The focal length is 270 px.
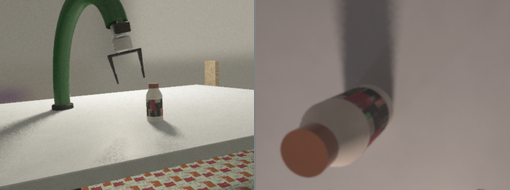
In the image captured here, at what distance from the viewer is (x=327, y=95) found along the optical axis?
27.6 cm

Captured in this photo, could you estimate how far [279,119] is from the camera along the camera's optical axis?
0.297 m

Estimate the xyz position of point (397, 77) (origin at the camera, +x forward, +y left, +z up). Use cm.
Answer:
(25.1, -1.4, 1.6)

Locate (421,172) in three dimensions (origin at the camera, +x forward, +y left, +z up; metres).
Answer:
(0.262, -0.037, -0.076)

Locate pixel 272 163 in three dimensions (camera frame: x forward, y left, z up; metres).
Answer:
(0.311, 0.117, -0.074)

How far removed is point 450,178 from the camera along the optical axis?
0.254m

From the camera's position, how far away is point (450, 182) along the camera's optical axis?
255mm

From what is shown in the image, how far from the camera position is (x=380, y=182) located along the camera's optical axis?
27.8cm

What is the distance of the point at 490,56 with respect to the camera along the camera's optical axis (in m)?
0.223

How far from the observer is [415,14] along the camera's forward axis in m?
0.236

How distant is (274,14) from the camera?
0.904 ft

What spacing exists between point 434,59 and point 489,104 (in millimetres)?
63

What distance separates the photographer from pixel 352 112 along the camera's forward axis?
187mm
